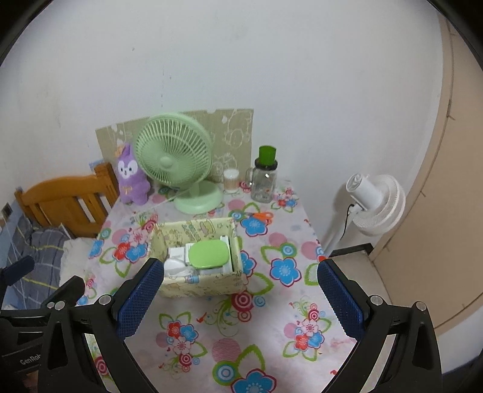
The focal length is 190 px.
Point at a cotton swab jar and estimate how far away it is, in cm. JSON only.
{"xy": [231, 180], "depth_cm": 63.0}
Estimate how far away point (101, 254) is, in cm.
43.8
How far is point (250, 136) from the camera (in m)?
0.61
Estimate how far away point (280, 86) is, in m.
0.50
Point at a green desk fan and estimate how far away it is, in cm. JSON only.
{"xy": [175, 160], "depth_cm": 41.0}
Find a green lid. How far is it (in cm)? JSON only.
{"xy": [267, 155], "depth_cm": 52.1}
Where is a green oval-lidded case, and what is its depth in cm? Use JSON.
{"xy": [208, 254], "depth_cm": 40.0}
